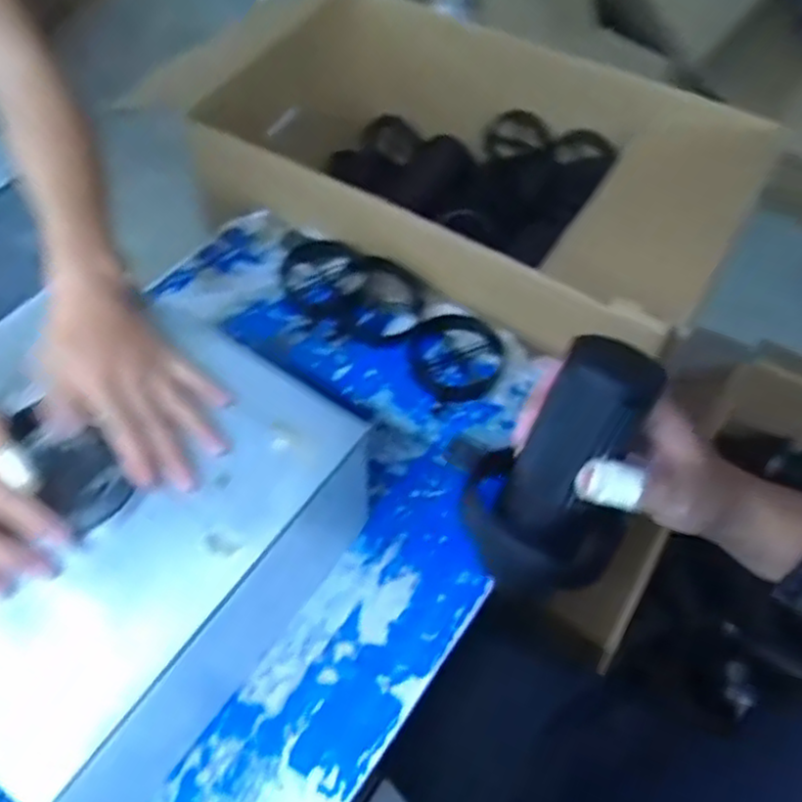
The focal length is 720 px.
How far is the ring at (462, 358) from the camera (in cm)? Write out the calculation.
Edges: (408, 358), (504, 358)
Actual size ≈ 10.1 cm
Apparent size = 504 - 408 = 96 px
Distance from the camera = focal length × actual size / apparent size = 720 × 10.1 / 96 = 75.8 cm
